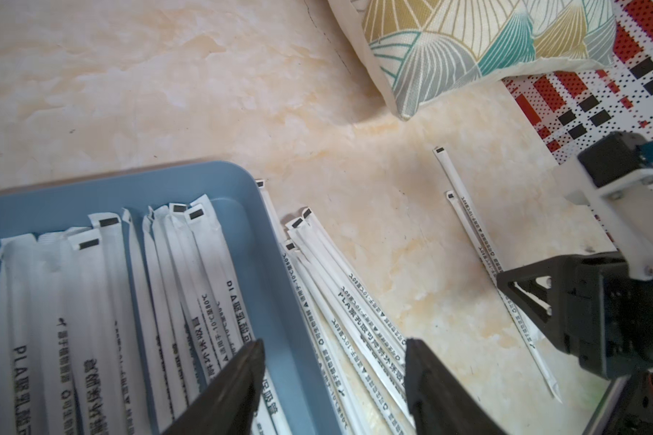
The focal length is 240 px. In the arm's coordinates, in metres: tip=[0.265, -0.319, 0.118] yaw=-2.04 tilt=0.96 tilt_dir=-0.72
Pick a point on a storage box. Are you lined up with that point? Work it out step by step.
Storage box: pixel (267, 286)
Spot straight below the gripper: (285, 347)
Offset right in the picture ~ -0.018 m
Offset up in the picture ~ 0.039 m
Picture right, in the arm's axes = (cos(yaw), sin(yaw)) = (cos(-2.04), sin(-2.04)) = (-0.452, -0.892)
Picture up, in the arm's axes = (-sin(yaw), cos(yaw)) = (0.892, -0.452)
Move = offset right * picture right + offset up * picture up = -0.018 * (-0.452, -0.892) + 0.039 * (0.892, -0.452) = (0.043, -0.002) m
Goal = tip + move = (0.265, -0.319) + (0.043, -0.002) = (0.308, -0.321) m
Length of the move = sqrt(0.043**2 + (-0.002)**2) = 0.043 m
Lined up (within 0.02 m)? 0.043 >= 0.02, so no
